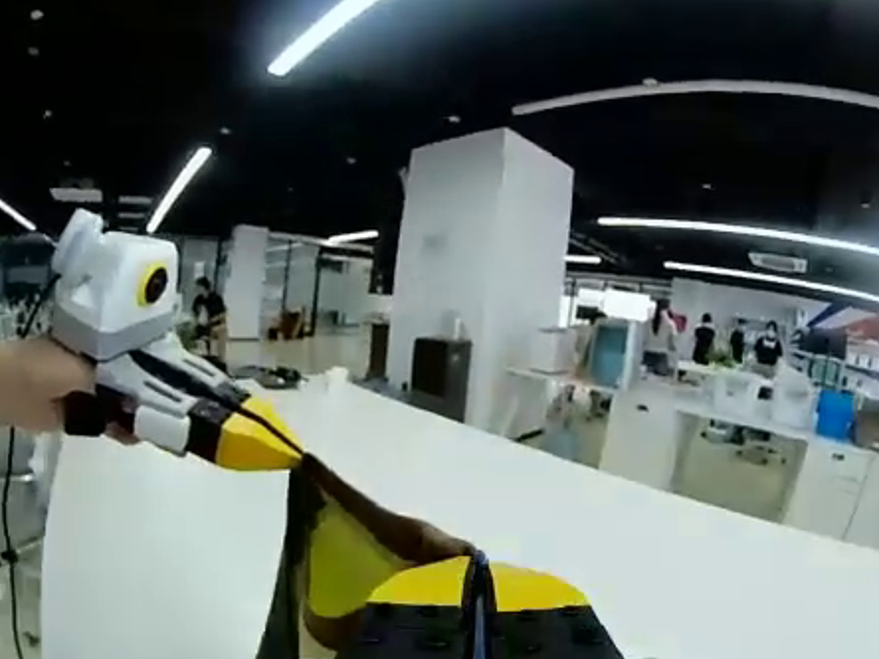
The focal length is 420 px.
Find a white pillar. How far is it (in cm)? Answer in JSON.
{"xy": [480, 280], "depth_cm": 290.0}
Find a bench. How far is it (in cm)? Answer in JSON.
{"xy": [707, 596], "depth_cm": 51.8}
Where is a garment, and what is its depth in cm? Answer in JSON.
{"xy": [341, 566], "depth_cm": 15.7}
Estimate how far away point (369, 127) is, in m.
3.100
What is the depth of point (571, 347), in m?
2.699
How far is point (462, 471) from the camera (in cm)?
95.8
